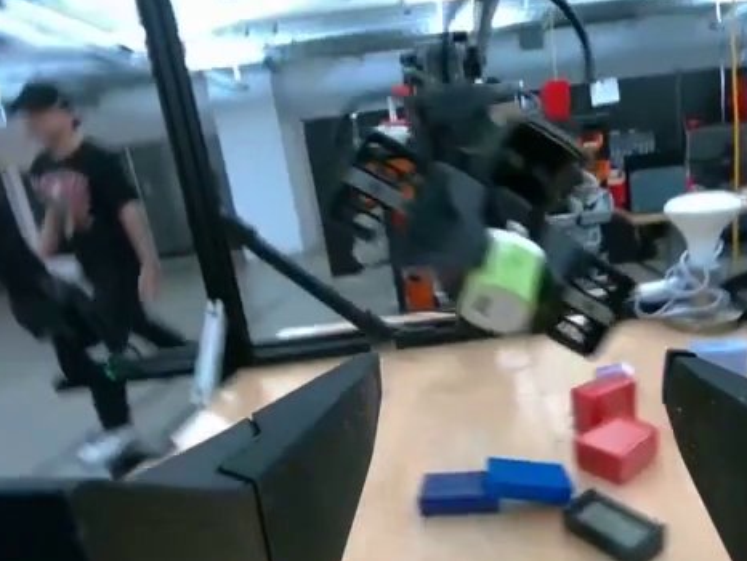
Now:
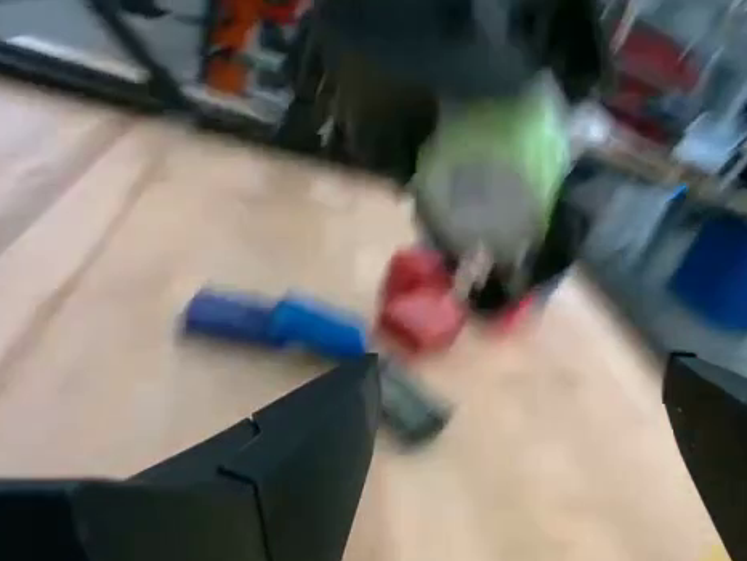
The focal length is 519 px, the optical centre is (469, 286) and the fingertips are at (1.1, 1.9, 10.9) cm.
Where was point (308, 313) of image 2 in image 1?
[514, 464]
